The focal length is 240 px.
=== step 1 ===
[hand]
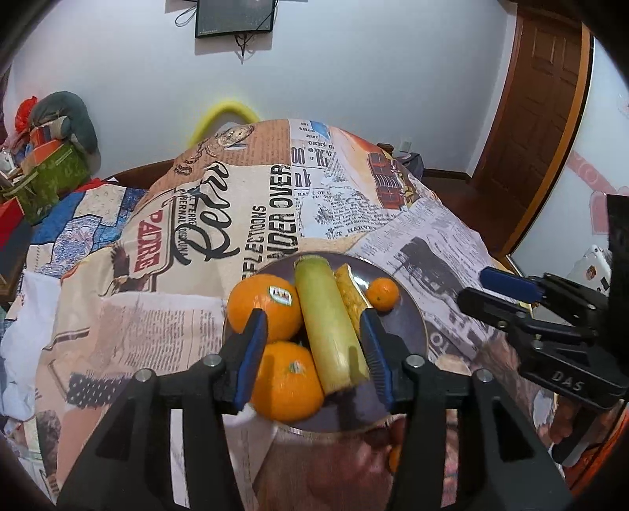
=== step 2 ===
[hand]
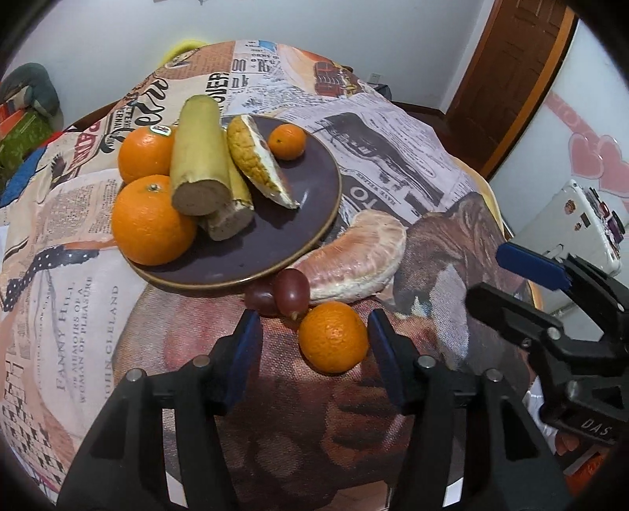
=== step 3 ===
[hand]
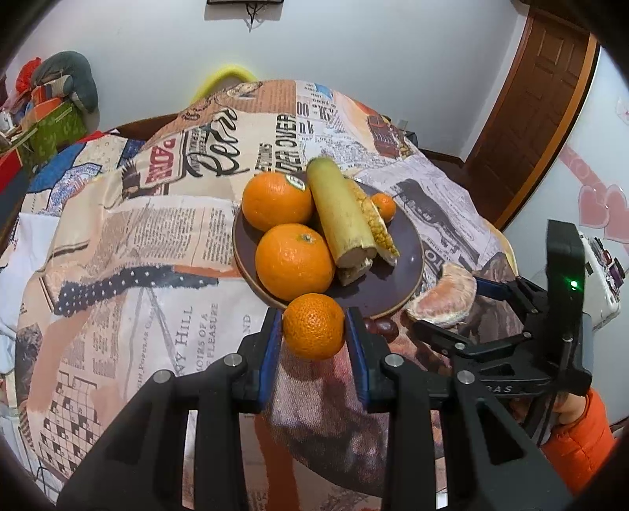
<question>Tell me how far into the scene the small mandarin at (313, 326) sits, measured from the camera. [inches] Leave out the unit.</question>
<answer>4.5</answer>
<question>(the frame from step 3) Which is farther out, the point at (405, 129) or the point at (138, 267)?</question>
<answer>point at (405, 129)</answer>
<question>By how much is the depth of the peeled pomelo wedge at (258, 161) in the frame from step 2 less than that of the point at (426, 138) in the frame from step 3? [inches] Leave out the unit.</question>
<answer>63.8</answer>
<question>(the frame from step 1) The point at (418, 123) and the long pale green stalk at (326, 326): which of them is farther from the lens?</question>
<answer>point at (418, 123)</answer>
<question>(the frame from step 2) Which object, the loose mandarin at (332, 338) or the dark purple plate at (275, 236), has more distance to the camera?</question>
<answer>dark purple plate</answer>
